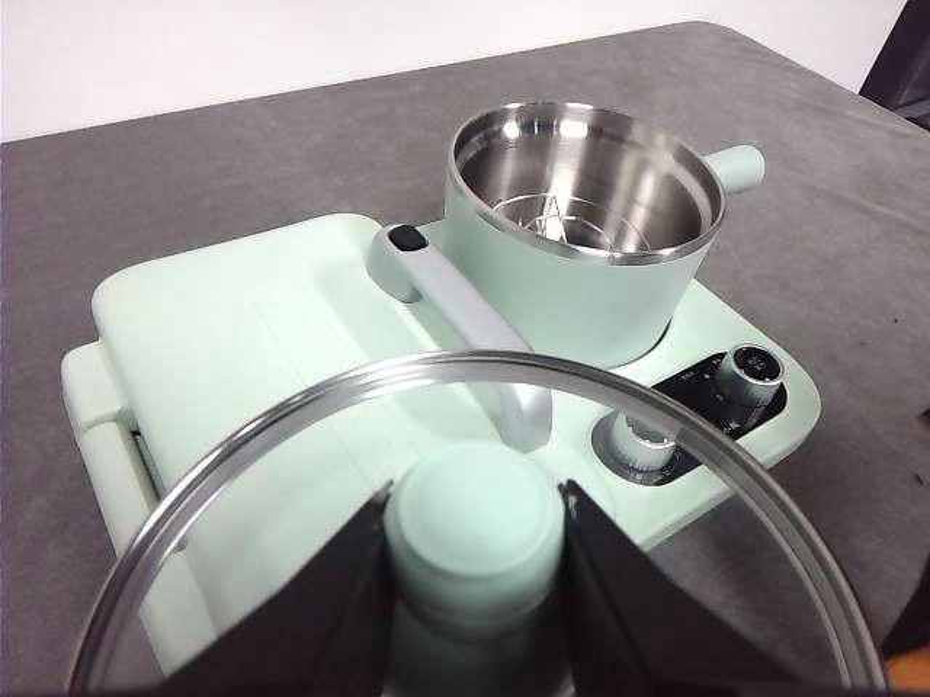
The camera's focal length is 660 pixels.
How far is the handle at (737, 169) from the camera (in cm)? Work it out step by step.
Actual size ≈ 3.2 cm
Edges: (730, 147), (745, 191)
Apparent size = √((745 − 730)² + (191 − 147)²) = 46 px
Distance = focal length × actual size ÷ apparent size = 660 × 3.2 ÷ 46 = 45.9 cm
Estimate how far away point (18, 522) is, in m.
0.340
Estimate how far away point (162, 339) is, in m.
0.322
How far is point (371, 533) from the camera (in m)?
0.100
